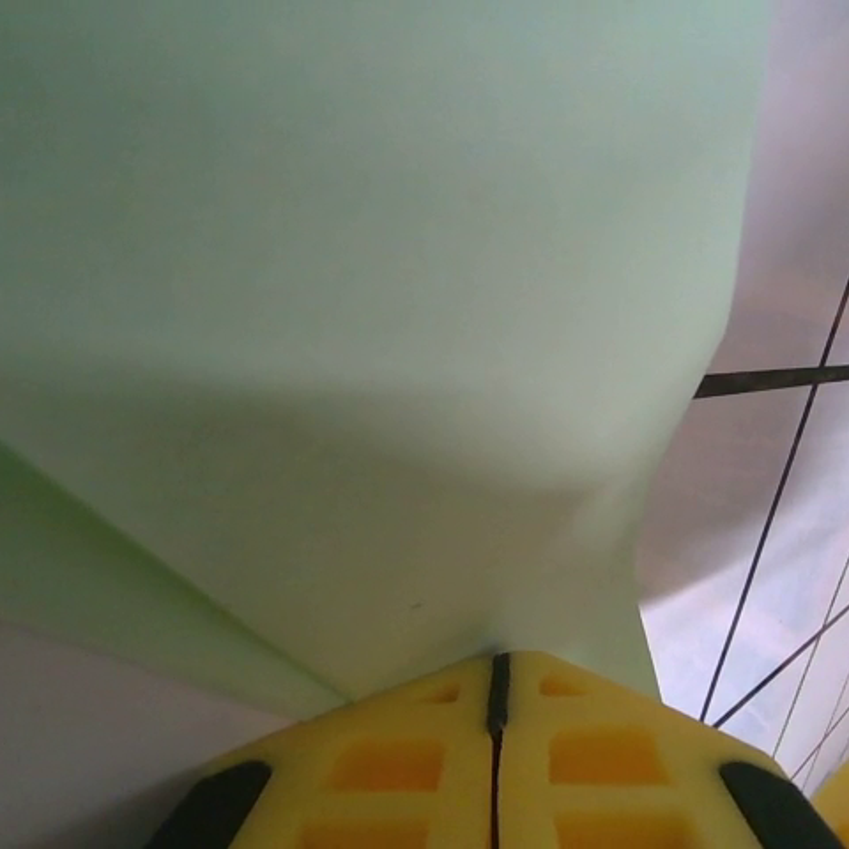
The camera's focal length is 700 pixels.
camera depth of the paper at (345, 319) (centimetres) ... 5.8
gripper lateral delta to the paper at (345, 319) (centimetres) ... left by 1.3
